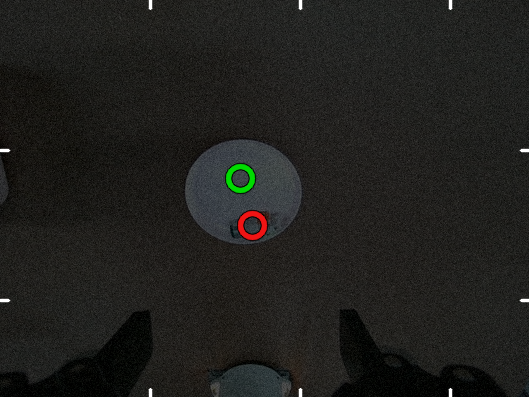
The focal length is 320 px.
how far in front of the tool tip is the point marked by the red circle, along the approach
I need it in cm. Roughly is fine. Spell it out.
thirty-six centimetres
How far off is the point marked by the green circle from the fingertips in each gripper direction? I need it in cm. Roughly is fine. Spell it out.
left three centimetres / up five centimetres / forward thirty-six centimetres
